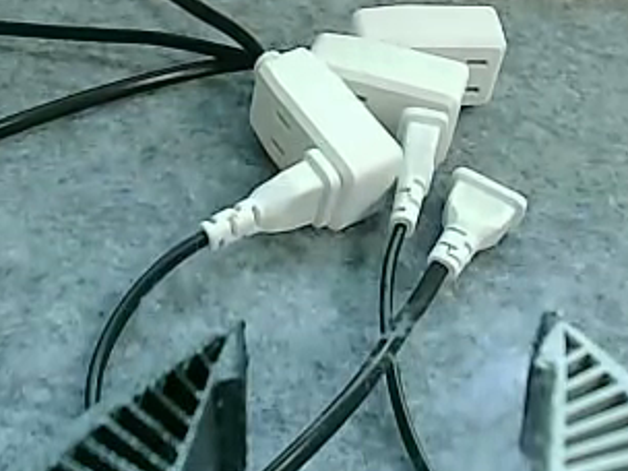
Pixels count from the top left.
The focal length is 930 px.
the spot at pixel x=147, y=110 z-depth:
283 millimeters.
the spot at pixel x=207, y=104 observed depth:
290 millimeters.
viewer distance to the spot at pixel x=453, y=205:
262 millimeters.
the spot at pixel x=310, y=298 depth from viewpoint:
244 millimeters.
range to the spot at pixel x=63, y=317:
227 millimeters.
